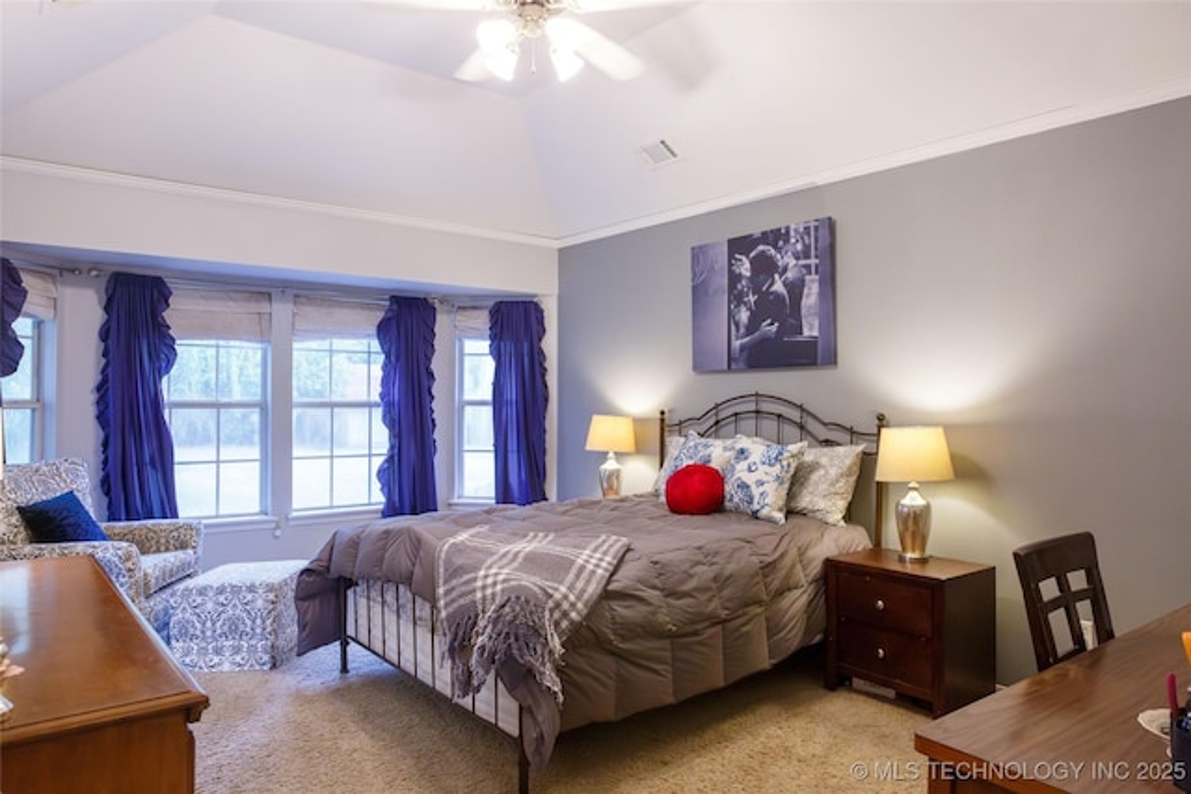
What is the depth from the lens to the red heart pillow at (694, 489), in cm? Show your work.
Edges: (664, 489), (724, 489)
Physical size across the line of sight ~ 29.9 cm
Apparent size = 724 - 664 = 60 px
Focal length ~ 740 px
Depth = focal length * physical size / apparent size = 740 * 29.9 / 60 = 368.8 cm
